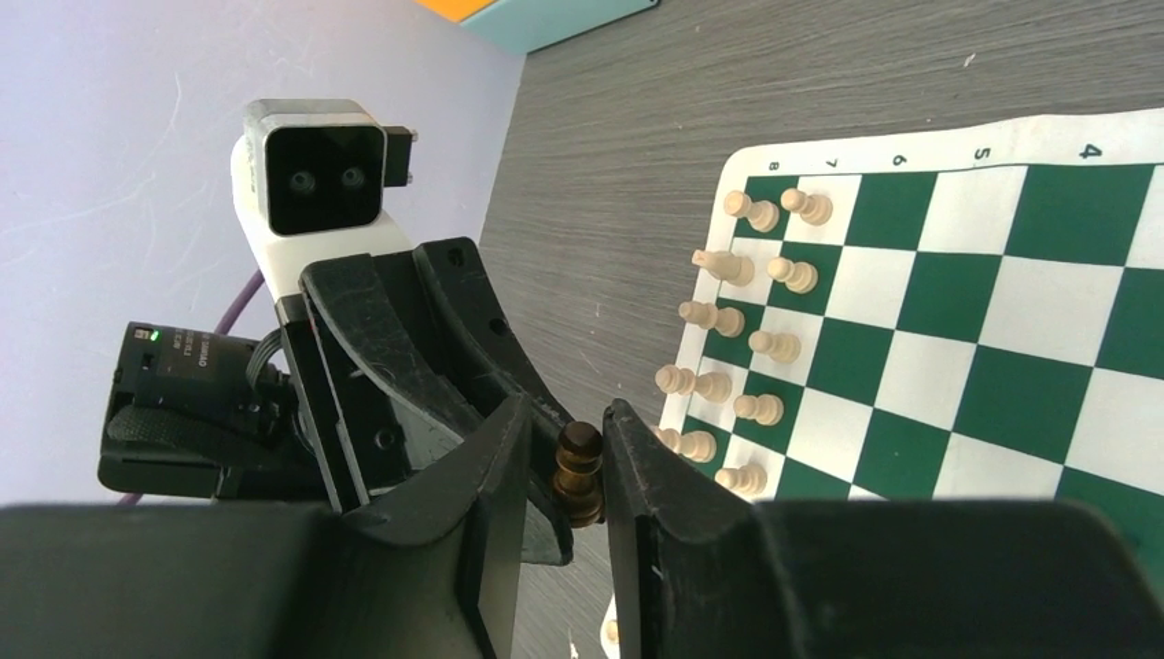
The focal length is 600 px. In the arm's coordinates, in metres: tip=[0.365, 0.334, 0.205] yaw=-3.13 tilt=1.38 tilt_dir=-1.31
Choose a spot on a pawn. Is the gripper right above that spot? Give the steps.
Pawn: pixel (810, 206)
Spot straight below the gripper: (912, 476)
Gap right in the image: about -0.013 m
Gap up in the image: about 0.136 m
Image right, in the arm's axes = (cos(yaw), sin(yaw)) = (cos(-3.13), sin(-3.13)) = (-1.000, -0.012)
Image up, in the arm's axes = (-sin(yaw), cos(yaw)) = (0.012, -1.000)
Move = gap right * image right + gap up * image up = -0.013 * (-1.000, -0.012) + 0.136 * (0.012, -1.000) = (0.015, -0.136) m
New position = tip + move = (0.365, 0.334) + (0.015, -0.136) = (0.380, 0.198) m
Length of the move = sqrt(0.015^2 + (-0.136)^2) = 0.137 m
Lined up (within 0.02 m)? 0.137 >= 0.02, so no
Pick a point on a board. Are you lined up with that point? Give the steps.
Board: pixel (968, 387)
Spot straight below the gripper: (912, 476)
Gap right in the image: about 0.029 m
Gap up in the image: about 0.032 m
Image right, in the arm's axes = (cos(yaw), sin(yaw)) = (cos(-3.13), sin(-3.13)) = (-1.000, -0.012)
Image up, in the arm's axes = (-sin(yaw), cos(yaw)) = (0.012, -1.000)
Move = gap right * image right + gap up * image up = 0.029 * (-1.000, -0.012) + 0.032 * (0.012, -1.000) = (-0.029, -0.032) m
New position = tip + move = (0.365, 0.334) + (-0.029, -0.032) = (0.336, 0.302) m
Length of the move = sqrt((-0.029)^2 + (-0.032)^2) = 0.043 m
Lined up (within 0.02 m)? 0.043 >= 0.02, so no
